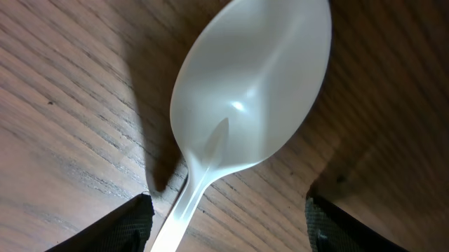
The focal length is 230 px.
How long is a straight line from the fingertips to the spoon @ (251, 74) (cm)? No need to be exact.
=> It measures 6 centimeters.
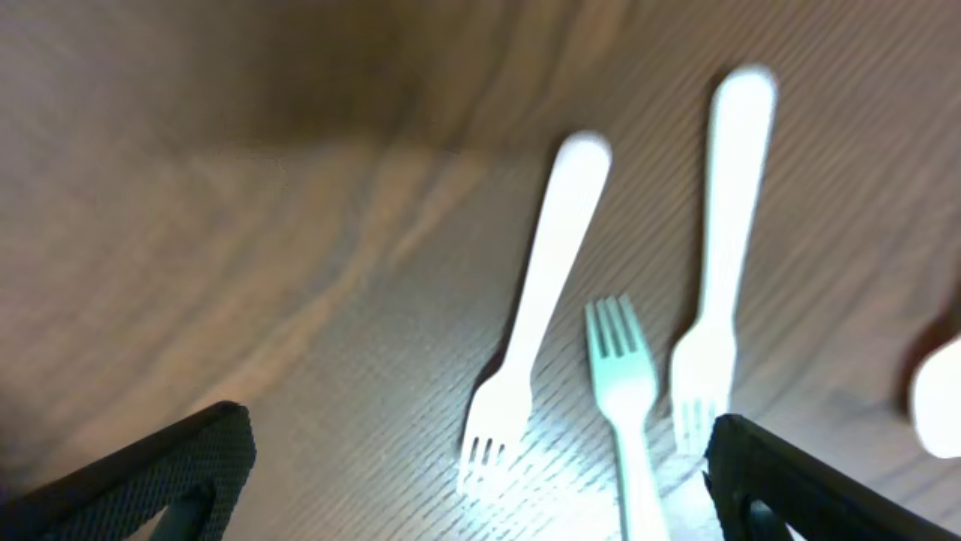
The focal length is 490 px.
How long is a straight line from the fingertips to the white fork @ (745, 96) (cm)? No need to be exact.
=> It measures 19 centimeters.
